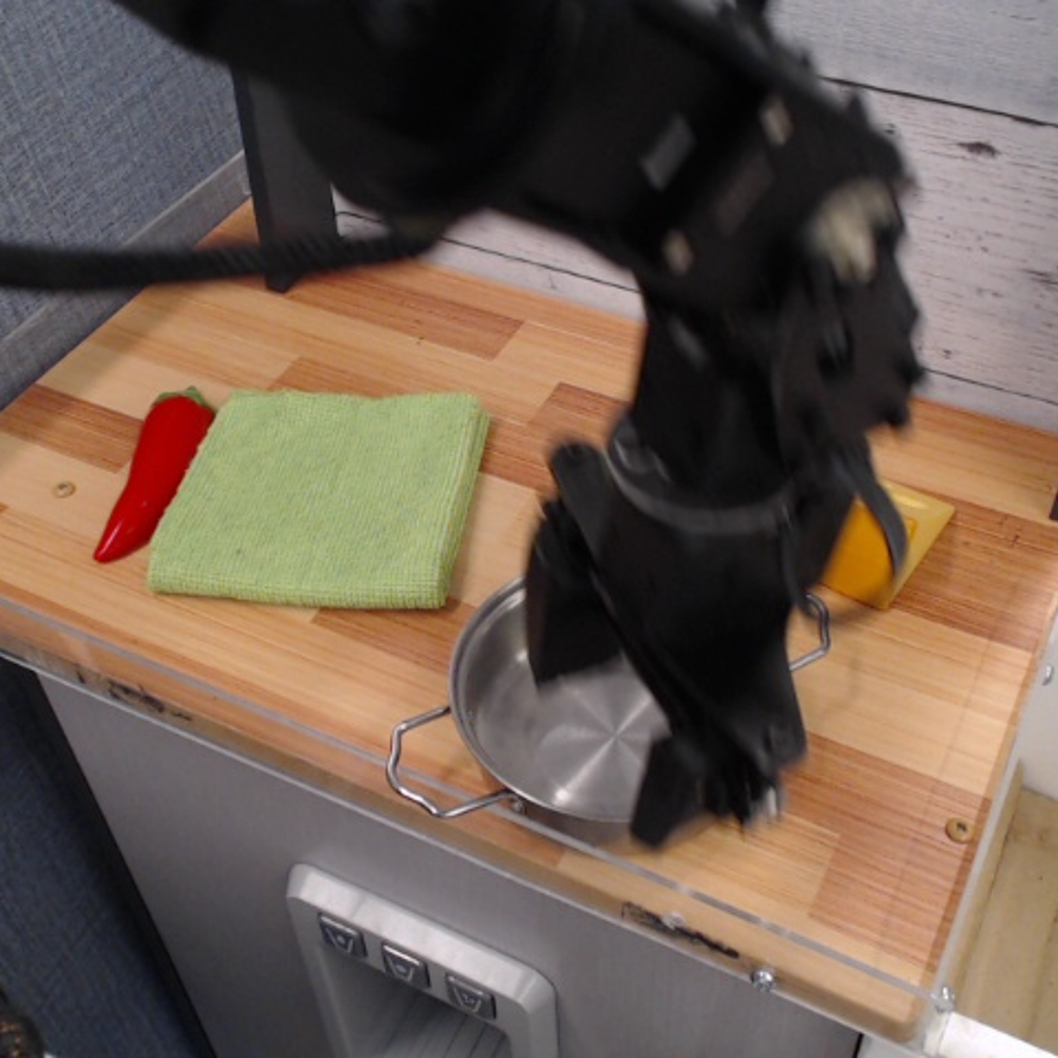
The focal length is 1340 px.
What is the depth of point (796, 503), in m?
0.276
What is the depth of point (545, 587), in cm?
33.4
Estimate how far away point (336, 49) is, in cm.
13.9
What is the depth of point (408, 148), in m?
0.153
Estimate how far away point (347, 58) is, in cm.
14.0
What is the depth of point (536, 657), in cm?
36.0
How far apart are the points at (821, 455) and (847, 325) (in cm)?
3.4
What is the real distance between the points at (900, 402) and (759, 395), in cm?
3.4
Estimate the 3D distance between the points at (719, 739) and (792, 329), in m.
0.107
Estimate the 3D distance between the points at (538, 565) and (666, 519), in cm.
7.8
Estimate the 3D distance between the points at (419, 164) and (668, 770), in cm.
17.6
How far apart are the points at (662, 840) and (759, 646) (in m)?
0.058
